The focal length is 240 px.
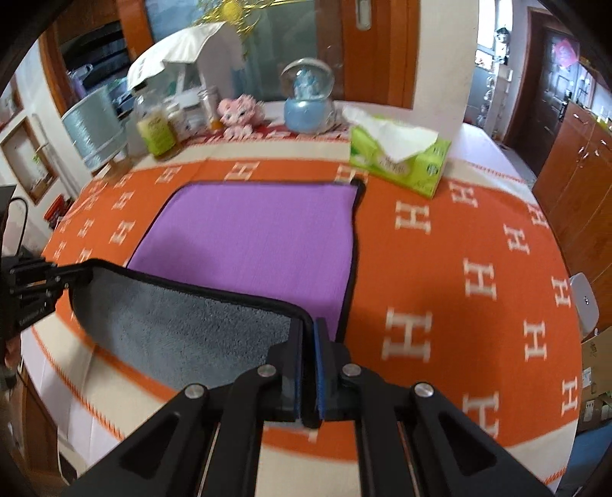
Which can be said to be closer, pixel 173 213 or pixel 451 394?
pixel 451 394

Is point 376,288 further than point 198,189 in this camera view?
No

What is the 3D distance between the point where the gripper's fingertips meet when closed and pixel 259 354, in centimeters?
3.9

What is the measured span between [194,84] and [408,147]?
1.795ft

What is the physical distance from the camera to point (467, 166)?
1.075 ft

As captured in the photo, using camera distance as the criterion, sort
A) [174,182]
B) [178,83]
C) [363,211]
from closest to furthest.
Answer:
[363,211]
[174,182]
[178,83]

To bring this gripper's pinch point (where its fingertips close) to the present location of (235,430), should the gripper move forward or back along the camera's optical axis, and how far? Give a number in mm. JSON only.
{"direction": "back", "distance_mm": 79}

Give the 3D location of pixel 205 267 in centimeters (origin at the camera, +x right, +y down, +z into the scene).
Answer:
(-11.4, 0.5, 24.5)

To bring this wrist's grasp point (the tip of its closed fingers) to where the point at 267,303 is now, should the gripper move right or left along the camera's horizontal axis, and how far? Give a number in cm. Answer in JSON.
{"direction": "left", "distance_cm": 2.5}

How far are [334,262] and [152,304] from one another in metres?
0.181

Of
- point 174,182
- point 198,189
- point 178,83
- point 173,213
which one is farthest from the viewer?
point 178,83

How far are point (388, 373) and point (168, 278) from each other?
0.826ft

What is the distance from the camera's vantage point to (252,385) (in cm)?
7.0

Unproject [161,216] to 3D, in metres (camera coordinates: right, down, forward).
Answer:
(-0.222, -0.071, 0.302)

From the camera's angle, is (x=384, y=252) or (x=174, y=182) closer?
(x=384, y=252)

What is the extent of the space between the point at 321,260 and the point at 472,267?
0.177 meters

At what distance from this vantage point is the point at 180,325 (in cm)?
16.2

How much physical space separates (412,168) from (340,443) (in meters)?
0.311

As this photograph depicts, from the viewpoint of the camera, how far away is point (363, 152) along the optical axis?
293 millimetres

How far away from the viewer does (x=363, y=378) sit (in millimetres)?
74

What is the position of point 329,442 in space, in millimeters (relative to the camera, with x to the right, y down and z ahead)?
(18, 144, 147)

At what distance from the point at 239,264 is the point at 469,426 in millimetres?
237

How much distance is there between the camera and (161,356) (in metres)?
0.166

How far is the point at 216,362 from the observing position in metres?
0.150

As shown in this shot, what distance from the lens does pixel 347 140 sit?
15.13 inches

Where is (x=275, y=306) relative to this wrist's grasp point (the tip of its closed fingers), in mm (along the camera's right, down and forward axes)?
(-19, -11, 6)

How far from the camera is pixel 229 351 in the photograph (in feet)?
0.483
